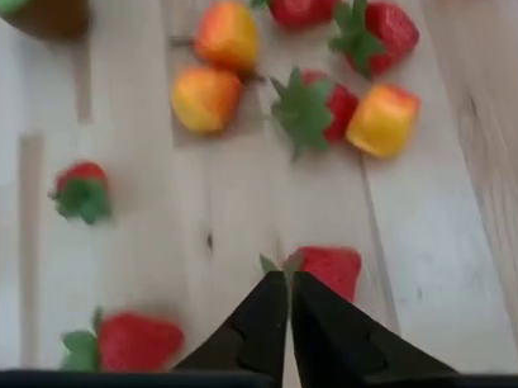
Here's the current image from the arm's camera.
How much is the distance from the small orange-yellow fruit @ [205, 93] to the red strawberry @ [79, 194], in cm? No need to be exact.
8

open gripper how much for the small orange-yellow fruit @ [205, 93], in cm? No need to be exact.
3

How far off is the red strawberry @ [79, 194] from whoever took this picture, in cm? No need to be exact.
19

Need depth of the small orange-yellow fruit @ [205, 93] from the camera. Report lengths in cm. No need to be exact.
18

